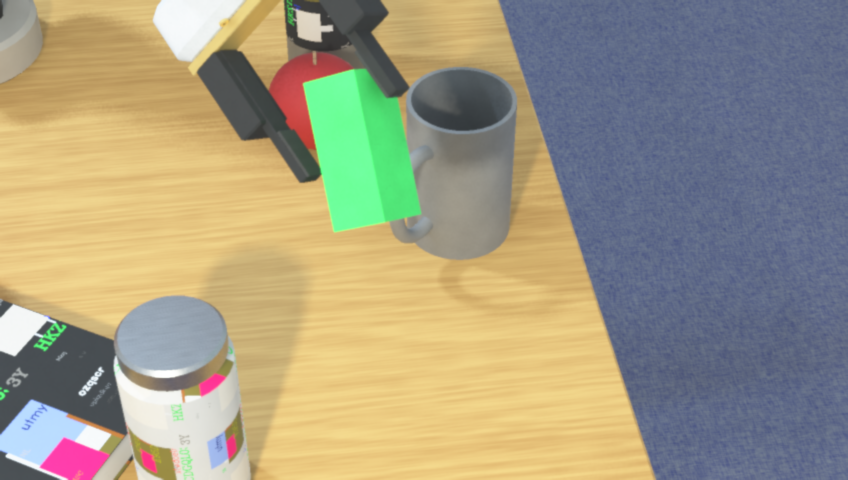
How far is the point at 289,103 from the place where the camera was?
0.974 metres

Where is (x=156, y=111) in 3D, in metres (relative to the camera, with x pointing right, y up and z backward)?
(-0.203, 0.097, -1.049)

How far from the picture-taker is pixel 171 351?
0.696 m

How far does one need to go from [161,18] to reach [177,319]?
15.4cm

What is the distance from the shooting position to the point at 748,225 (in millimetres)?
2260

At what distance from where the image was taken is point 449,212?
2.962ft

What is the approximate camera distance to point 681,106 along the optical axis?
249.3 cm

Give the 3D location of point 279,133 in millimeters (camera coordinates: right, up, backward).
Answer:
(-68, 50, -648)

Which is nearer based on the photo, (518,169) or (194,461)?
(194,461)

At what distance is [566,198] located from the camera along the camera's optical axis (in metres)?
2.307

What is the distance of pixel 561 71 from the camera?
8.432 ft

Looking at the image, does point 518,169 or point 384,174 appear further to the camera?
point 518,169

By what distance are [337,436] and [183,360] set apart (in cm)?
15.6

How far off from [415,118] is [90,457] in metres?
0.284

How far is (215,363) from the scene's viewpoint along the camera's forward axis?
69.9cm

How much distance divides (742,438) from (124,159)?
118.8 centimetres

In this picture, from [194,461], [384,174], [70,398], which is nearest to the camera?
[384,174]

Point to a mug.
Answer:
(460, 162)
